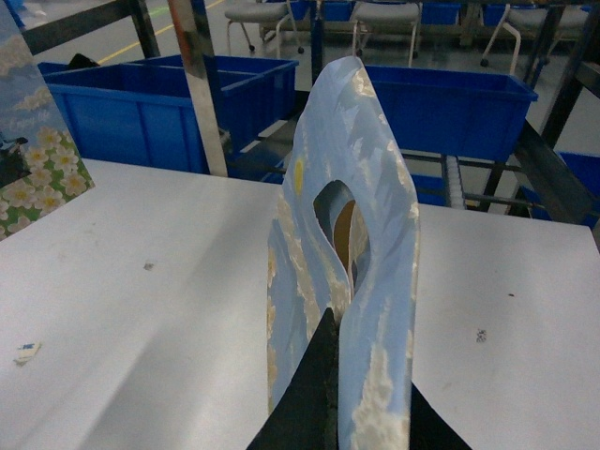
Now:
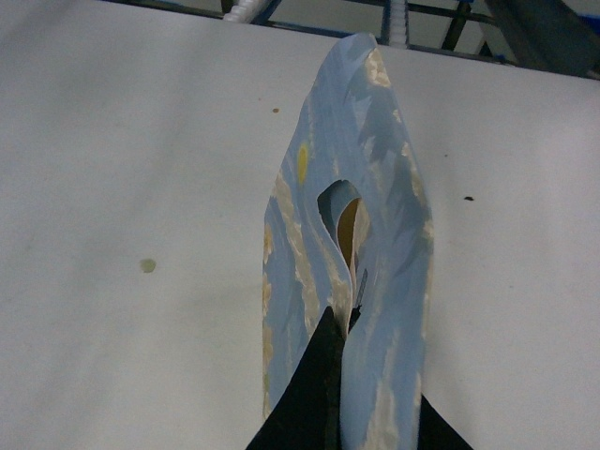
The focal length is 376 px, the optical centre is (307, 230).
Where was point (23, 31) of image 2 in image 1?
[258, 208]
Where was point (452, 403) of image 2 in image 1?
[513, 393]
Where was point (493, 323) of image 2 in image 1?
[532, 357]
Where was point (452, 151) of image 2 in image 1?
[499, 268]
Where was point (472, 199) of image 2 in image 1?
[514, 294]
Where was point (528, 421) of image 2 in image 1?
[555, 404]
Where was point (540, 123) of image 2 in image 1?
[552, 251]
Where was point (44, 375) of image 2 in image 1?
hidden
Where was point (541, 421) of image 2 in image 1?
[562, 404]
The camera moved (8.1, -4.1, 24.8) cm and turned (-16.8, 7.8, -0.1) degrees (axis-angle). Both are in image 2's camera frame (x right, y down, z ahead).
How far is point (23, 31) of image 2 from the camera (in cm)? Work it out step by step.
In image 1: (258, 208)
Lens distortion: small
Corrected for the turn = (258, 208) rotated by (16.8, -7.8, 0.1) degrees = (199, 89)
Parallax in x = 199 - 23 = 176 px
Pixels from centre = 199 - 307 = -108 px
Depth = (focal length * move right - pixels from centre * move ahead) / parallax = (376 * 8.1 - (-108) * 24.8) / 176 = (3045.6 - (-2678.4)) / 176 = 5724 / 176 = 32.5 cm
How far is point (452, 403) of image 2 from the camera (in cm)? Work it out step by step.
In image 1: (513, 393)
Lens distortion: small
Corrected for the turn = (513, 393) rotated by (16.8, -7.8, 0.1) degrees = (438, 268)
Parallax in y = 268 - 403 = -135 px
Pixels from centre = 268 - 230 = 38 px
Depth = (focal length * move down - pixels from centre * move ahead) / parallax = (376 * (-4.1) - 38 * 24.8) / (-135) = (-1541.6 - 942.4) / (-135) = -2484 / (-135) = 18.4 cm
